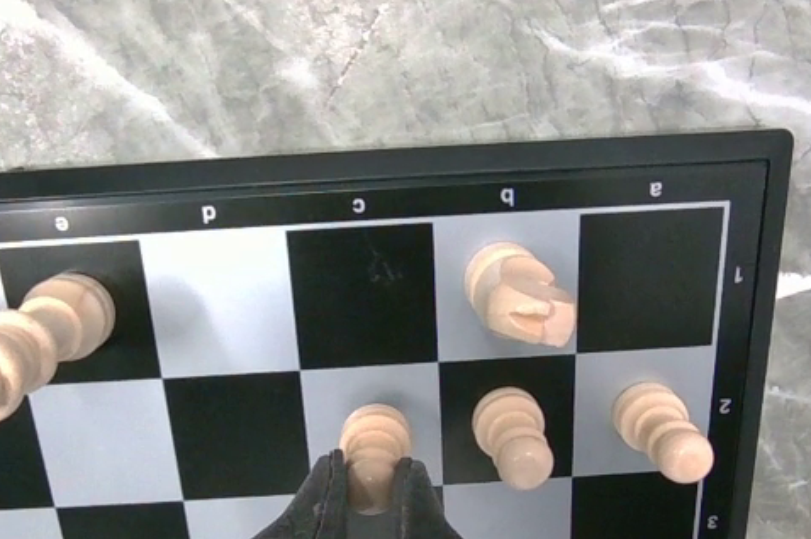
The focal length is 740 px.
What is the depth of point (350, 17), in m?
0.16
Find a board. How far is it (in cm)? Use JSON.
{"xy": [275, 263], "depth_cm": 16.0}
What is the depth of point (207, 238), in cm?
15.7
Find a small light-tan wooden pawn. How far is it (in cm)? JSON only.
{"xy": [375, 441], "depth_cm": 14.9}
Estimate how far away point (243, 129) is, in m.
0.17
